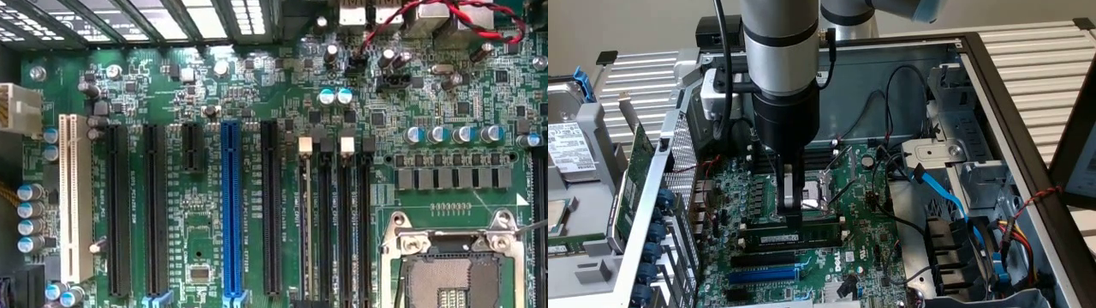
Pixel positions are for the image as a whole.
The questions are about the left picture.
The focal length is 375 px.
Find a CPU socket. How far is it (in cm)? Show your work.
Pixel: (452, 298)
Endpoints: (381, 296), (524, 295)
Apparent size = sqrt((524 - 381)**2 + (296 - 295)**2) = 143 px
True size ~ 7.7 cm
Depth = focal length * true size / apparent size = 375 * 7.7 / 143 = 20.2 cm
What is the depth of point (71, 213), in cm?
18.8
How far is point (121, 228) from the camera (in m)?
0.196
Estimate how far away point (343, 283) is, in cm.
19.8
